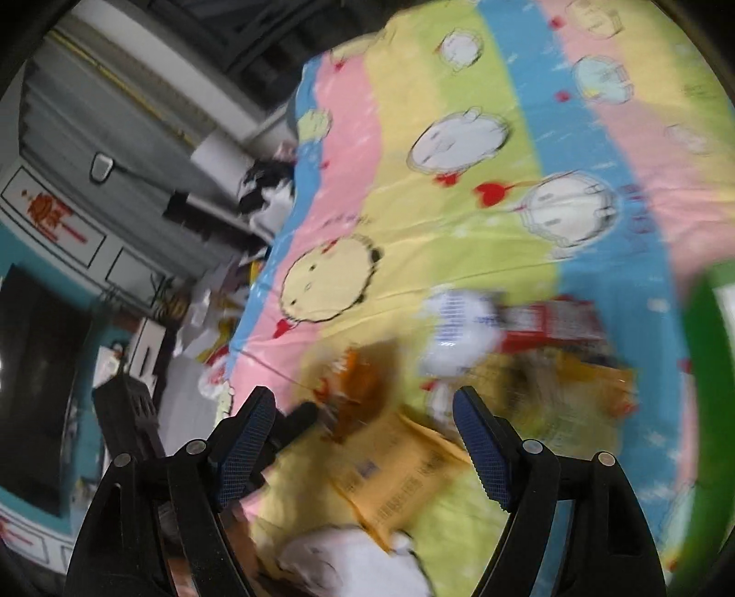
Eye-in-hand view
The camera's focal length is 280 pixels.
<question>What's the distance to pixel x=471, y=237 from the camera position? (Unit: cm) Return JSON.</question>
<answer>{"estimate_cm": 26.4}</answer>
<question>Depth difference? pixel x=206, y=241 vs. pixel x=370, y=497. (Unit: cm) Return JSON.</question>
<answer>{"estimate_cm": 101.5}</answer>
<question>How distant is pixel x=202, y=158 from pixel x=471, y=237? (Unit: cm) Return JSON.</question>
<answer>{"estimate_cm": 104.0}</answer>
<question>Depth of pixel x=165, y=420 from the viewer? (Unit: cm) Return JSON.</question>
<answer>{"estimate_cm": 146.3}</answer>
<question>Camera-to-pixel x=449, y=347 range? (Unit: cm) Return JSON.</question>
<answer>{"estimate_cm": 19.1}</answer>
